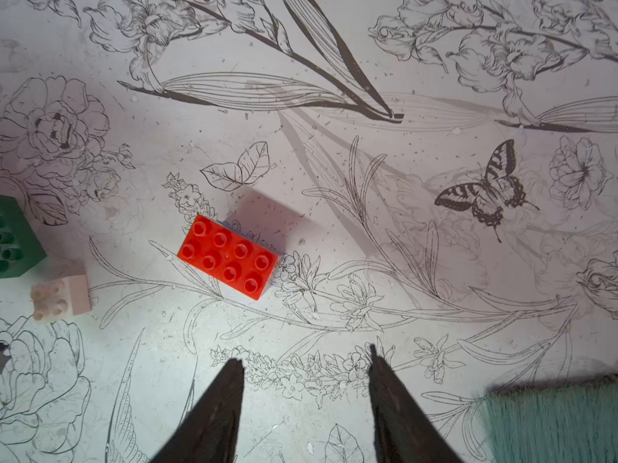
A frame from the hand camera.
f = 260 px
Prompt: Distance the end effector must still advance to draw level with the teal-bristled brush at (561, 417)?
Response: 65 millimeters

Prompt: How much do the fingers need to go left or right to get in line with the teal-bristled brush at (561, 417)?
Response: 207 millimeters to the right

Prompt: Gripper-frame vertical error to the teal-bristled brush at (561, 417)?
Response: 139 millimeters down

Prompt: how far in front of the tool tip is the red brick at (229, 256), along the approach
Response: 90 millimeters

